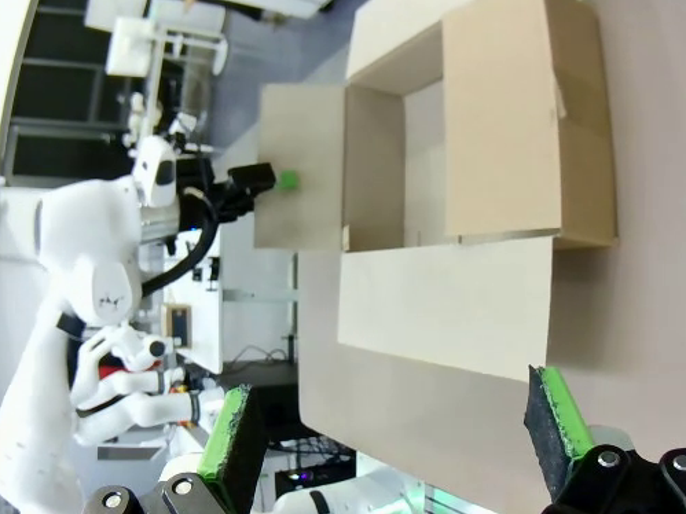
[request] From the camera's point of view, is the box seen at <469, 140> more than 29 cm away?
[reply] Yep.
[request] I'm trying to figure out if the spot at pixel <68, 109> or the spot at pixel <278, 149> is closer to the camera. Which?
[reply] The spot at pixel <278, 149>.
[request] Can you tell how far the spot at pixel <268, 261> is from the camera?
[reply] 336.6 cm.
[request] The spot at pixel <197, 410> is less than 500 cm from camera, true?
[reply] Yep.
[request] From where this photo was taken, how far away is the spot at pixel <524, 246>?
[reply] 41.0 cm.
